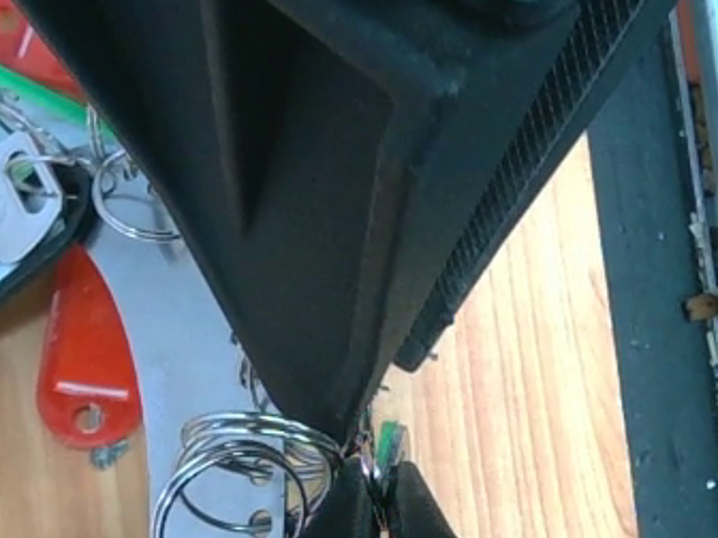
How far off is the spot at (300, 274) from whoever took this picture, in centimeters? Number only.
10.9
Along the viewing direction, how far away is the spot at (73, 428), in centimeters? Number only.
19.4
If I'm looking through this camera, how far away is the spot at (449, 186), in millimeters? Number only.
81
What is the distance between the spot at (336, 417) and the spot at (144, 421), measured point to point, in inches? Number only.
2.9
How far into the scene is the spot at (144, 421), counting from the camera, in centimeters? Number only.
18.1
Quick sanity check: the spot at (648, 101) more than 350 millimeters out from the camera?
no
